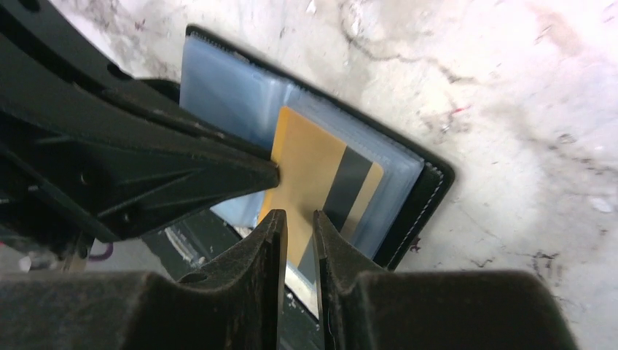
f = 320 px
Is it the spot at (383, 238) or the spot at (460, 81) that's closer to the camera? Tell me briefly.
That would be the spot at (460, 81).

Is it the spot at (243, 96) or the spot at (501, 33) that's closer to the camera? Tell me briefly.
That would be the spot at (501, 33).

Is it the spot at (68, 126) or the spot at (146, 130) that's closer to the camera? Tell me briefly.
That would be the spot at (68, 126).

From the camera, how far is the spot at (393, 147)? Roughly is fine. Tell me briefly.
About 12 centimeters.

